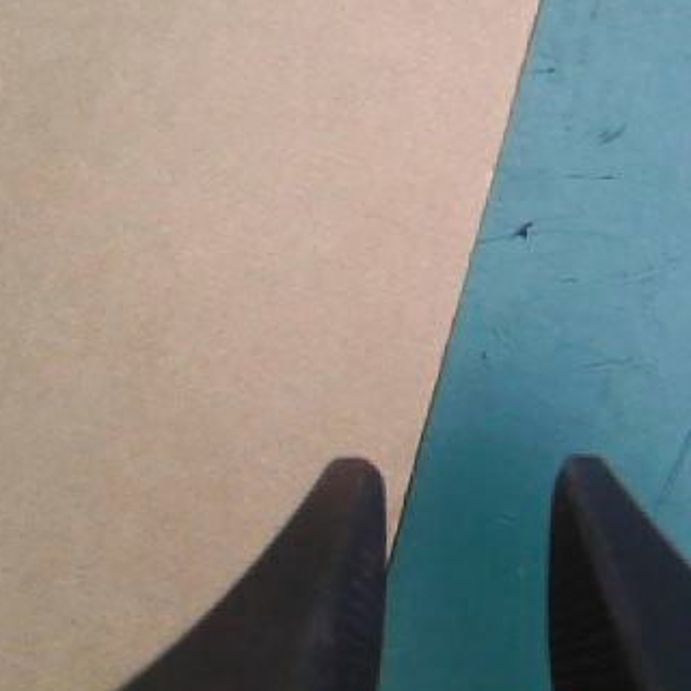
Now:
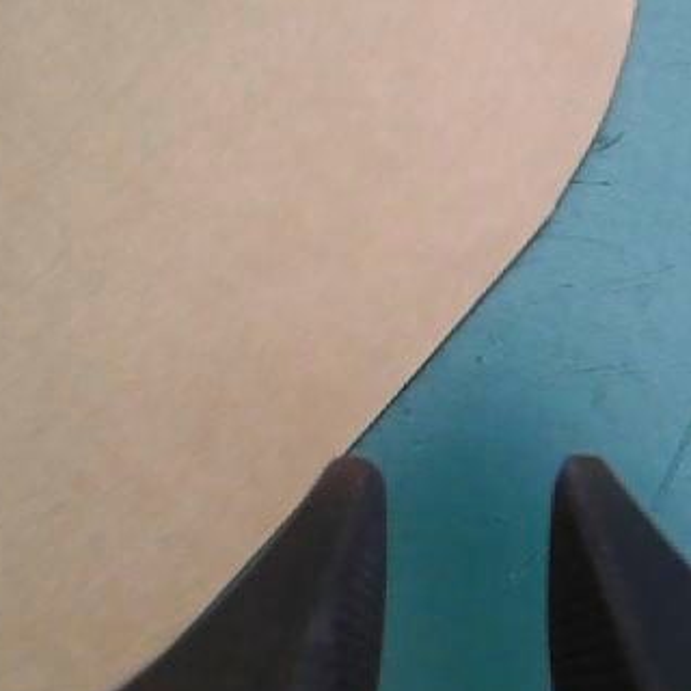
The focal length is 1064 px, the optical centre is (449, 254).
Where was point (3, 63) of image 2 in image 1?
[0, 65]
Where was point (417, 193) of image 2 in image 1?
[419, 189]
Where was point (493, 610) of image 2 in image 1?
[501, 606]
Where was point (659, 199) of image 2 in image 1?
[662, 192]
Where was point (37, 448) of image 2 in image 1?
[41, 451]
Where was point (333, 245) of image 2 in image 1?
[335, 243]
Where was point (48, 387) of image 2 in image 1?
[51, 390]
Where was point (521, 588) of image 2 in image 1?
[529, 584]
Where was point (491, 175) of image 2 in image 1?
[492, 171]
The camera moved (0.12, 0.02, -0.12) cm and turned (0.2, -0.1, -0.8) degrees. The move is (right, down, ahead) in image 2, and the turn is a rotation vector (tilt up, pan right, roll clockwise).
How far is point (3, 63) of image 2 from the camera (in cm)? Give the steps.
Same point in image 1: (0, 65)
Lens distortion: small
Corrected for the turn = (0, 65) rotated by (-0.2, 0.1, 0.8) degrees = (5, 63)
Shift in x = 5 − 3 = 2 px, too small to triangulate
Estimated depth ≈ 27.3 cm
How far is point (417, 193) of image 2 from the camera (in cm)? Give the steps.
Same point in image 1: (419, 189)
Lens distortion: small
Corrected for the turn = (419, 189) rotated by (-0.2, 0.1, 0.8) degrees = (422, 192)
Shift in x = 422 − 417 = 5 px, too small to triangulate
Estimated depth ≈ 27.0 cm
